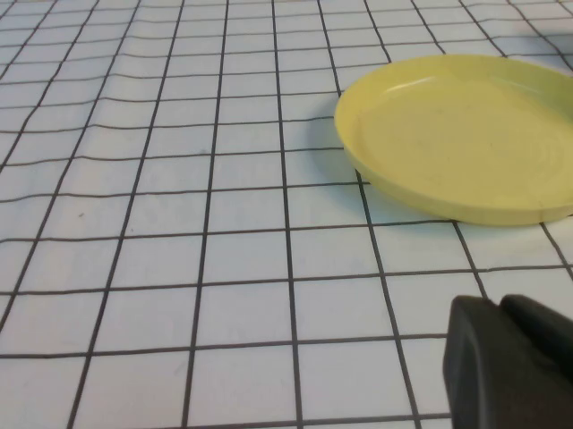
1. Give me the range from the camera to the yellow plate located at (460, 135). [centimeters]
37.0 centimeters
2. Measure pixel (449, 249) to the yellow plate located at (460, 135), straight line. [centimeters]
11.1 centimeters
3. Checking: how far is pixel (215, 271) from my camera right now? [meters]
0.291 meters
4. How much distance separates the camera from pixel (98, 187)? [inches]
13.8 inches
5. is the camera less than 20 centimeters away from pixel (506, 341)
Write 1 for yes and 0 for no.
1
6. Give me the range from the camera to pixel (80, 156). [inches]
14.9 inches
